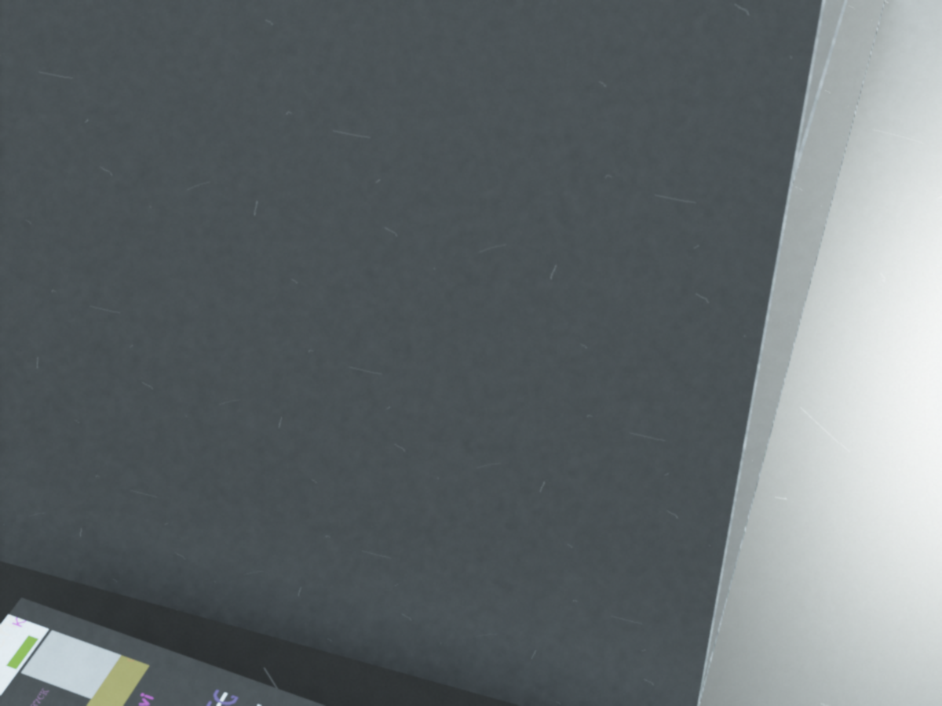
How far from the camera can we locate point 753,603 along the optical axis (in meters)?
0.430

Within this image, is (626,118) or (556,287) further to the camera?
(556,287)

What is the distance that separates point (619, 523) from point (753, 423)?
0.133 metres

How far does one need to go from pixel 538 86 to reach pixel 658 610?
0.456ft

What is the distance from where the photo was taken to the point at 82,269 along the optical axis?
0.347m

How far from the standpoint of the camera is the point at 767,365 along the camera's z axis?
0.487 metres

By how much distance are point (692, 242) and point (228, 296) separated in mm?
104

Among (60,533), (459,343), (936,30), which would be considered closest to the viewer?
(459,343)

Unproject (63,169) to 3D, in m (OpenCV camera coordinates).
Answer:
(-0.084, -0.038, 0.328)

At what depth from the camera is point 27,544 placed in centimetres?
42.9

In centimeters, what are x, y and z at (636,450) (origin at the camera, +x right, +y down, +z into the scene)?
(3.4, 2.0, 33.0)

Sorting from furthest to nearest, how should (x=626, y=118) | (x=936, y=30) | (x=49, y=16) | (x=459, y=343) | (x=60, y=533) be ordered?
1. (x=936, y=30)
2. (x=60, y=533)
3. (x=459, y=343)
4. (x=49, y=16)
5. (x=626, y=118)

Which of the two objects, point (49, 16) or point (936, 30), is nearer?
point (49, 16)

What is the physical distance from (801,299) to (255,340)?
0.224 metres

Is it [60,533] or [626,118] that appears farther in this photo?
[60,533]

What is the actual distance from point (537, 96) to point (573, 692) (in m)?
0.174

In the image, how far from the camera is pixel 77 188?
0.331 metres

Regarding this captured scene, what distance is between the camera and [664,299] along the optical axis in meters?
0.300

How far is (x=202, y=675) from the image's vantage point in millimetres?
381

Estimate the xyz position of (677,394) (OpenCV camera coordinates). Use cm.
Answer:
(4.1, 0.8, 31.6)

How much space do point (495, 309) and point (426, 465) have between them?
0.053 metres

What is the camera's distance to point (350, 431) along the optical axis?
0.355 metres

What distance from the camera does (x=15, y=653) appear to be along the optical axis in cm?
38.5
